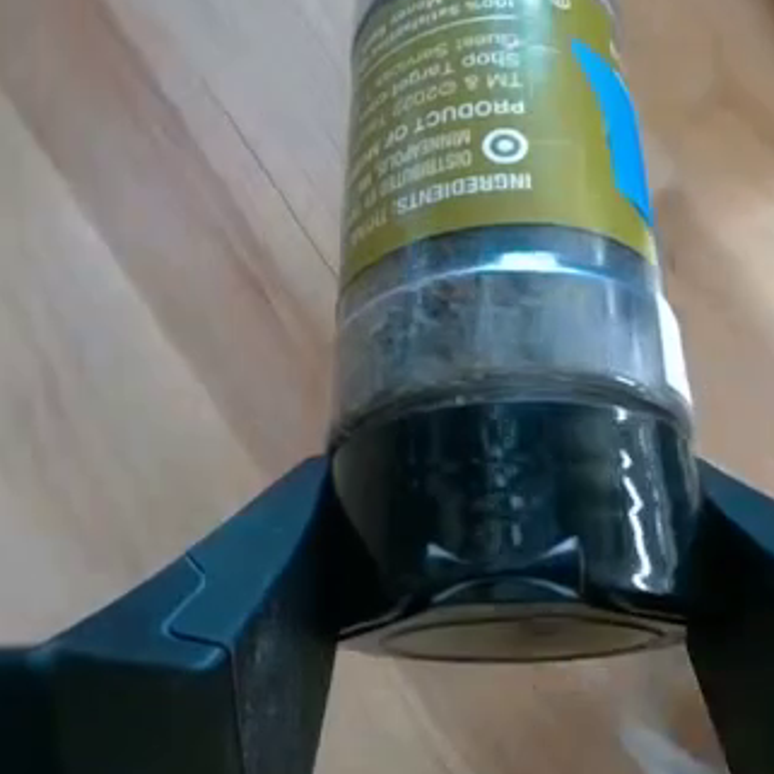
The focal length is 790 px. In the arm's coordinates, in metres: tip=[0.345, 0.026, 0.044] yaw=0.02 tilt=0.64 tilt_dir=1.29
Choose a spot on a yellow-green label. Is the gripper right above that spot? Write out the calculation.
Yellow-green label: at (495, 124)
Spot straight below the gripper: (510, 487)
Gap right in the picture ≈ -0.008 m
Gap up in the picture ≈ 0.043 m
Picture right, in the arm's axes = (cos(yaw), sin(yaw)) = (cos(0.02), sin(0.02)) = (1.000, 0.020)
Picture up, in the arm's axes = (-sin(yaw), cos(yaw)) = (-0.020, 1.000)
Move = gap right × picture right + gap up × picture up = -0.008 × (1.000, 0.020) + 0.043 × (-0.020, 1.000) = (-0.009, 0.043) m
Goal = tip + move = (0.345, 0.026) + (-0.009, 0.043) = (0.336, 0.069) m
Distance to move = √((-0.009)² + 0.043²) = 0.044 m
Lined up (within 0.02 m)? 0.044 ≥ 0.02, so no
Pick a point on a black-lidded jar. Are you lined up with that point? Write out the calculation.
Black-lidded jar: at (509, 432)
Spot straight below the gripper: (510, 487)
Gap right in the picture ≈ -0.010 m
Gap up in the picture ≈ 0.003 m
Picture right, in the arm's axes = (cos(yaw), sin(yaw)) = (cos(0.02), sin(0.02)) = (1.000, 0.020)
Picture up, in the arm's axes = (-sin(yaw), cos(yaw)) = (-0.020, 1.000)
Move = gap right × picture right + gap up × picture up = -0.010 × (1.000, 0.020) + 0.003 × (-0.020, 1.000) = (-0.010, 0.003) m
Goal = tip + move = (0.345, 0.026) + (-0.010, 0.003) = (0.335, 0.029) m
Distance to move = √((-0.010)² + 0.003²) = 0.010 m
Lined up (within 0.02 m)? 0.010 < 0.02, so yes
